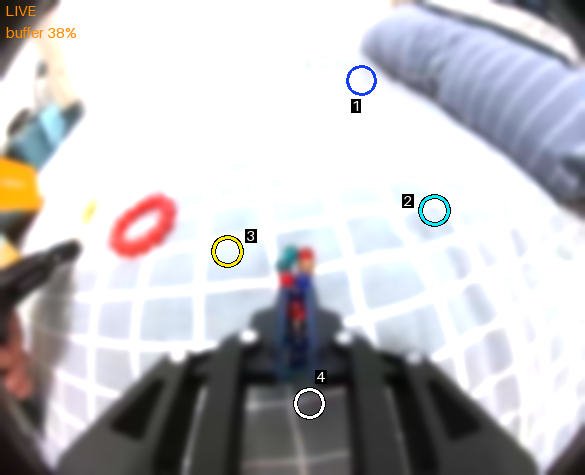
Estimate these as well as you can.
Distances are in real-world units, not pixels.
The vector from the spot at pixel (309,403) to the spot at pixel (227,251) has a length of 10.9 cm.
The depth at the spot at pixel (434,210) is 15.9 cm.
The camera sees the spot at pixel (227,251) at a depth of 14.9 cm.
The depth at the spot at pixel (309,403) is 9.1 cm.
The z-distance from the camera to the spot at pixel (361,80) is 48.2 cm.
